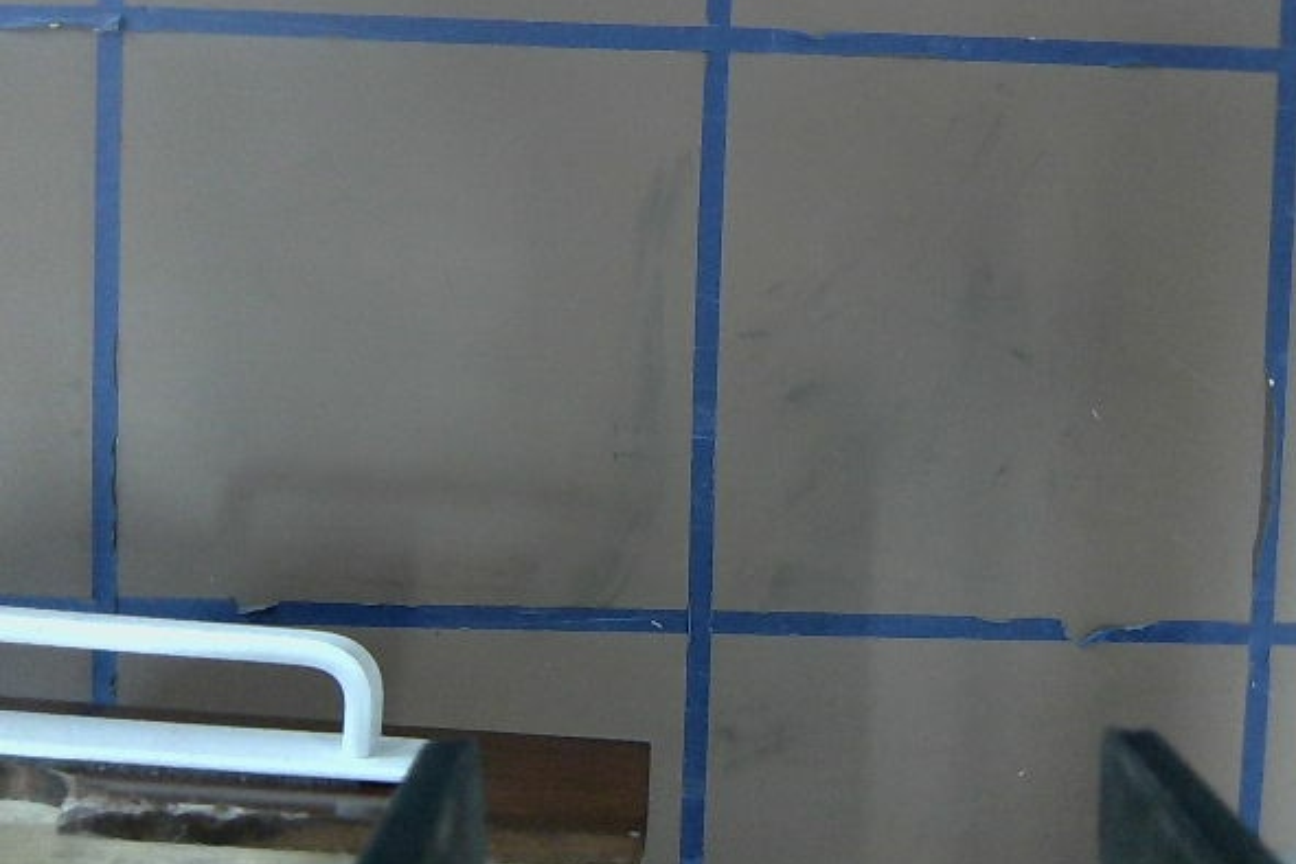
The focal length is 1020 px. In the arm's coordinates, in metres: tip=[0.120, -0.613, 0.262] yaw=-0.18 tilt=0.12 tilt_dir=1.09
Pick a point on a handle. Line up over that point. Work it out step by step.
Handle: pixel (91, 632)
Going straight down, the gripper lands at: (719, 532)
Error right in the image ≈ -0.173 m
Error up in the image ≈ -0.003 m
Image right, in the arm's axes = (cos(yaw), sin(yaw)) = (cos(-0.18), sin(-0.18)) = (0.984, -0.179)
Image up, in the arm's axes = (-sin(yaw), cos(yaw)) = (0.179, 0.984)
Move = error right · image right + error up · image up = -0.173 · (0.984, -0.179) + (-0.003) · (0.179, 0.984) = (-0.171, 0.028) m
Target = tip + move = (0.120, -0.613) + (-0.171, 0.028) = (-0.051, -0.585) m
Length of the move = √((-0.171)² + 0.028²) = 0.173 m
Lined up already (within 0.02 m)? 0.173 ≥ 0.02, so no
